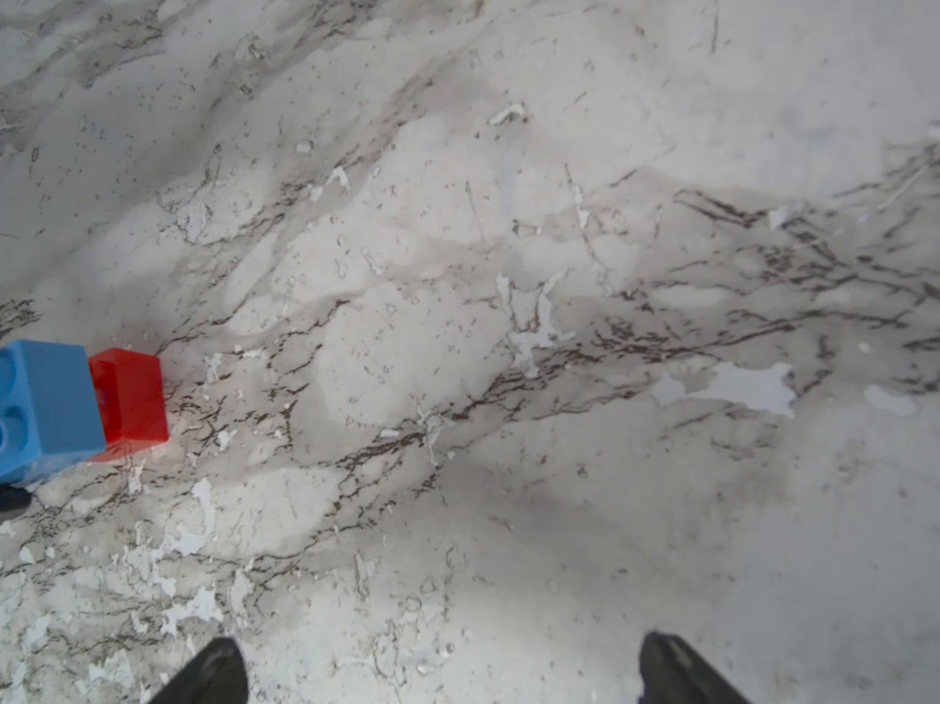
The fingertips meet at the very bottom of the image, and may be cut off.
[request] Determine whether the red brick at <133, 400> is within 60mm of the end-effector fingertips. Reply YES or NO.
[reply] NO.
